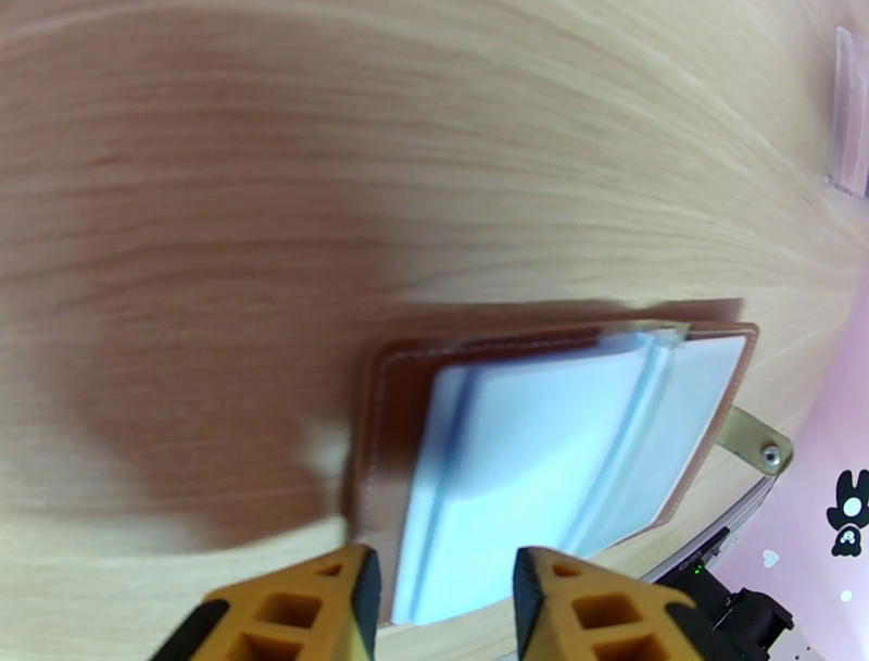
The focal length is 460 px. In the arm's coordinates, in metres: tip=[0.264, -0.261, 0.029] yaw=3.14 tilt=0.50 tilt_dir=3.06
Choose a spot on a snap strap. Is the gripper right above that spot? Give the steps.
Snap strap: pixel (760, 447)
Going straight down, the gripper lands at: (422, 526)
Offset right in the picture ≈ 0.156 m
Offset up in the picture ≈ -0.034 m (as if seen from straight overhead; perspective puts the point's pixel above the landing spot)
Picture right, in the arm's axes = (cos(yaw), sin(yaw)) = (cos(3.14), sin(3.14)) = (-1.000, 0.002)
Picture up, in the arm's axes = (-sin(yaw), cos(yaw)) = (-0.002, -1.000)
Move = offset right × picture right + offset up × picture up = 0.156 × (-1.000, 0.002) + (-0.034) × (-0.002, -1.000) = (-0.156, 0.034) m
Goal = tip + move = (0.264, -0.261) + (-0.156, 0.034) = (0.108, -0.227) m
Distance to move = √((-0.156)² + 0.034²) = 0.160 m
Lined up (within 0.02 m)? 0.160 ≥ 0.02, so no
